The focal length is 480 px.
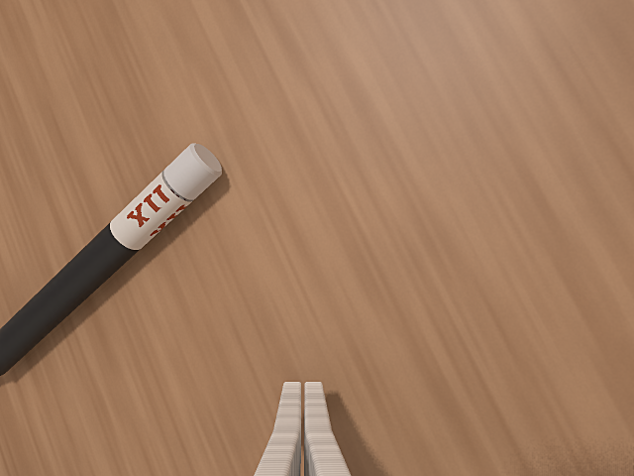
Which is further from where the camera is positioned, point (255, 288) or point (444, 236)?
point (255, 288)

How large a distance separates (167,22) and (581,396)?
0.176 m

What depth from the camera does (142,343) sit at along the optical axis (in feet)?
0.578

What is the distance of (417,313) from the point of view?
141 millimetres

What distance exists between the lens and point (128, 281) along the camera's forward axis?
0.584 ft

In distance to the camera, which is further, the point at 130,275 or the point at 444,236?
the point at 130,275

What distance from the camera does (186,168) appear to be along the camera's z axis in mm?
153

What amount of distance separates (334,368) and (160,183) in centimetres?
8.1

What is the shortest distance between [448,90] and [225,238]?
0.278 ft

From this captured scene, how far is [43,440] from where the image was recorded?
0.194 meters

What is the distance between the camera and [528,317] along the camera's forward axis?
13.1 centimetres

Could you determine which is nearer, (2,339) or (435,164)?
(435,164)

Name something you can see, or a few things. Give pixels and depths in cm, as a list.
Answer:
- marker [109,251]: 16.5 cm

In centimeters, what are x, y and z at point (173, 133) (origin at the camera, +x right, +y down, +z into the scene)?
(-5.1, -3.7, 17.1)

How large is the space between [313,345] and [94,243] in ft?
0.275

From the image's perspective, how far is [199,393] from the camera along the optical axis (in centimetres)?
16.8

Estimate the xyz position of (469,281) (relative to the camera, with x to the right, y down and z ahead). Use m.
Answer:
(0.043, 0.012, 0.136)

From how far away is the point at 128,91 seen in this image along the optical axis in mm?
178
